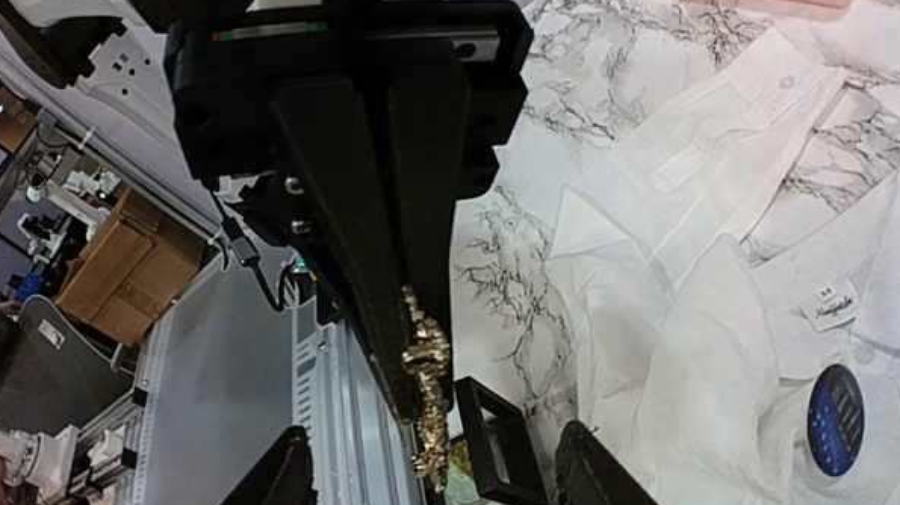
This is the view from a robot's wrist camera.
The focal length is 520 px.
Operator: Which side of centre would the round dark blue disc appear on in a copy of this photo wrongly mirrored left-to-right twice, left or right?
[A] left
[B] right
Robot: [B]
Operator: To close the sideways distance to the round dark blue disc, should the arm shift left or right as seen by the wrist camera?
[A] right
[B] left
Robot: [A]
